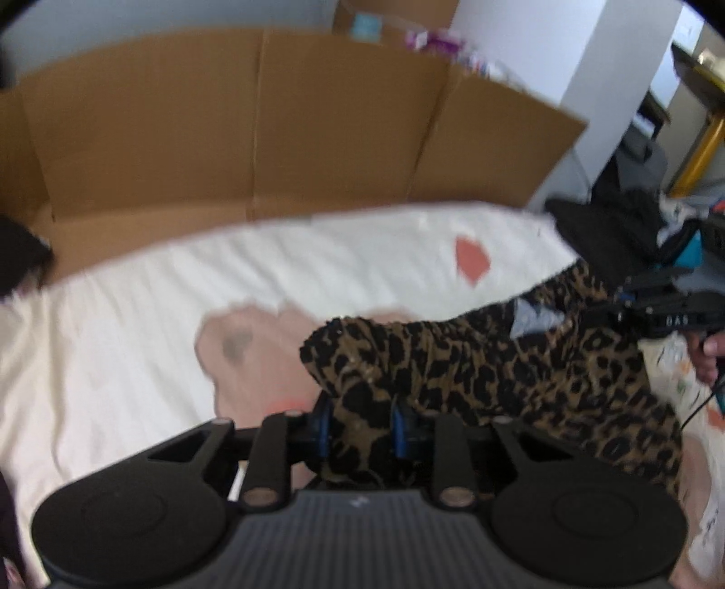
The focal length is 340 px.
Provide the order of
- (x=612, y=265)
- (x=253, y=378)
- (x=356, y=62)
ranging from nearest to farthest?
1. (x=253, y=378)
2. (x=356, y=62)
3. (x=612, y=265)

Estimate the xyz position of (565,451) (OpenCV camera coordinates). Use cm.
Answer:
(5.5, 3.5, 7.0)

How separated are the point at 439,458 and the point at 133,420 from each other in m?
0.23

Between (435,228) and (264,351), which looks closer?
(264,351)

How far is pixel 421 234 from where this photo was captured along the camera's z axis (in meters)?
0.40

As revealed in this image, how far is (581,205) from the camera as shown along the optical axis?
513mm

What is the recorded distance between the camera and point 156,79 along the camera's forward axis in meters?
0.24

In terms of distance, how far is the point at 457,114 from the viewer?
0.33 meters

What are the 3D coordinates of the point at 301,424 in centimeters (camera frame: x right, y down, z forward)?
(-1.8, 3.5, 10.2)

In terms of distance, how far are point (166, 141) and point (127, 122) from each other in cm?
5.9

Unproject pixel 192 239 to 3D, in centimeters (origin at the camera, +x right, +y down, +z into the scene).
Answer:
(-17.6, -8.3, 31.5)

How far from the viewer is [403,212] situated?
419mm

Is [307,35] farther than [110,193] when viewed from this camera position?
No

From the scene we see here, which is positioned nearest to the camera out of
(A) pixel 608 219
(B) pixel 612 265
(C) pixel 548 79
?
(C) pixel 548 79

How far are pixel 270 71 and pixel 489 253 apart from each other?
0.35 metres

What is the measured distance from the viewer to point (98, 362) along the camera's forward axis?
0.683 feet

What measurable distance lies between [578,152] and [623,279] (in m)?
0.23

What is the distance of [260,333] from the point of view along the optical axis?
0.872ft

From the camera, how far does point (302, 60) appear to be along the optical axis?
27.1 cm

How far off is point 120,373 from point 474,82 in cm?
45.2

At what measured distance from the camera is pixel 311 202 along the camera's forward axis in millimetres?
421

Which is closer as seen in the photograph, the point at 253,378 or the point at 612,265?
the point at 253,378

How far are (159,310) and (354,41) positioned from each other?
334 mm
